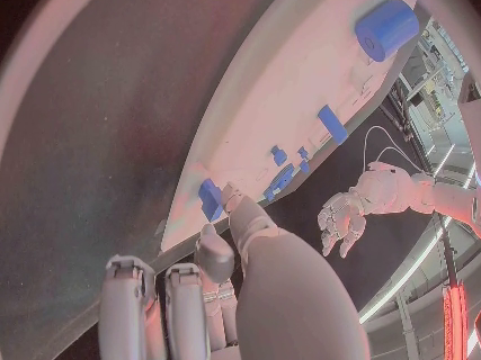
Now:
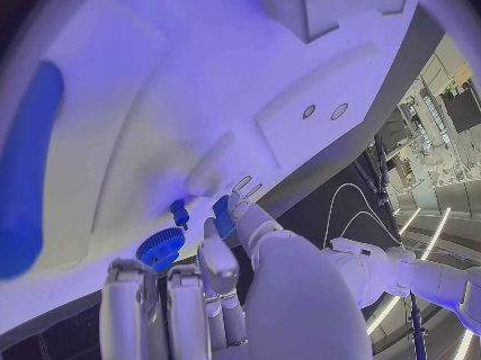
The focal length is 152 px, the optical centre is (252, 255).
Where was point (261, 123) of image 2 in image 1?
[338, 111]
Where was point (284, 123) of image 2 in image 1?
[345, 108]
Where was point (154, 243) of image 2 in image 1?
[285, 170]
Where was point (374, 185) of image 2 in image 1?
[399, 123]
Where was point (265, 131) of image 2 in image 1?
[339, 113]
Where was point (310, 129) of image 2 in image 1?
[353, 106]
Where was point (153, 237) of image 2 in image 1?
[284, 167]
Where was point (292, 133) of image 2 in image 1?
[347, 110]
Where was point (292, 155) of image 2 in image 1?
[344, 118]
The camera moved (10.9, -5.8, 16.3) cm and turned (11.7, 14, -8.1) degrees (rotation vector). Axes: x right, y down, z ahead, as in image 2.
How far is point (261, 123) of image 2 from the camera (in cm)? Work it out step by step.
Match in image 1: (338, 111)
Lens distortion: too large to triangulate
Estimated depth ~ 9.1 cm
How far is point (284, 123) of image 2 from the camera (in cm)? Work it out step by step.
Match in image 1: (345, 108)
Lens distortion: too large to triangulate
Estimated depth ~ 9.9 cm
